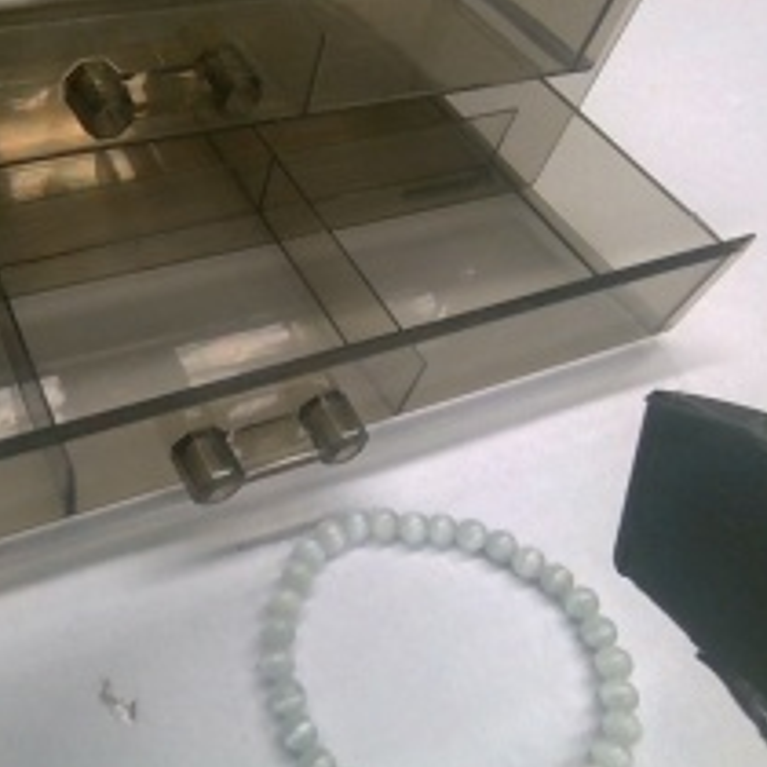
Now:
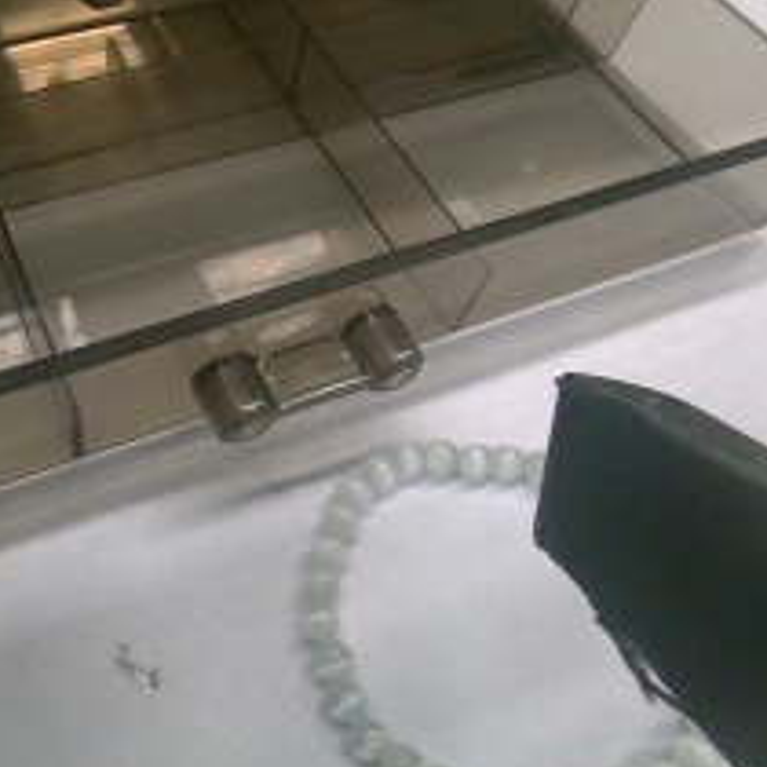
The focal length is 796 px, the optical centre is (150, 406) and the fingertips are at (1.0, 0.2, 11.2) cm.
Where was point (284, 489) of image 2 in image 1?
[248, 548]
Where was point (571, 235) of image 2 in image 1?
[496, 335]
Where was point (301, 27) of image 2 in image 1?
[269, 152]
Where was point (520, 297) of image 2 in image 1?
[453, 386]
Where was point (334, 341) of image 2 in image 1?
[292, 420]
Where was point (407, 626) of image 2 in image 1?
[353, 668]
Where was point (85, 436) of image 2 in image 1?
[77, 497]
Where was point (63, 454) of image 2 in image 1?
[57, 512]
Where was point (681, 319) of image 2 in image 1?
[592, 409]
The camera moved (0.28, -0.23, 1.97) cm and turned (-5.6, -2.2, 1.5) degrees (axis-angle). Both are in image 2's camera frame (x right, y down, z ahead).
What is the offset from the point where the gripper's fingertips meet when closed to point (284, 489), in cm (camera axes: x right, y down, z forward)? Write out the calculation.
Match in image 1: (248, 548)
Lens distortion: small
Without the rotation = (248, 548) rotated by (5.6, 2.2, -1.5) degrees = (280, 466)
Disparity in y = 466 - 489 = -23 px
Pixels from centre = 466 - 406 = 60 px
Depth = (focal length * move down - pixels from centre * move ahead) / disparity = (796 * (-0.23) - 60 * 1.97) / (-23) = (-183.08 - 118.2) / (-23) = -301.28 / (-23) = 13.1 cm
Right of the camera = (x - centre x) * depth / focal length = (284 - 150) * 13.1 / 796 = 2.2 cm
Down from the camera = (y - centre y) * depth / focal length = (489 - 406) * 13.1 / 796 = 1.4 cm
From the fingertips = (right, down, depth) - fingertips = (2.2, 1.4, 13.1) - (1.0, 0.2, 11.2) = (1.2, 1.2, 1.9) cm
Between the fingers? maybe
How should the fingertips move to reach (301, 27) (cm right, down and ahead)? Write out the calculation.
Match in image 1: (269, 152)
Lens distortion: small, but the point shifts too little to triangulate reliably
Estimated depth: about 17.4 cm
Right of the camera = (x - centre x) * depth / focal length = (301 - 150) * 17.4 / 796 = 3.3 cm
Down from the camera = (y - centre y) * depth / focal length = (27 - 406) * 17.4 / 796 = -8.3 cm
From the fingertips = (right, down, depth) - fingertips = (3.3, -8.3, 17.4) - (1.0, 0.2, 11.2) = (2.3, -8.5, 6.2) cm
Between the fingers? no
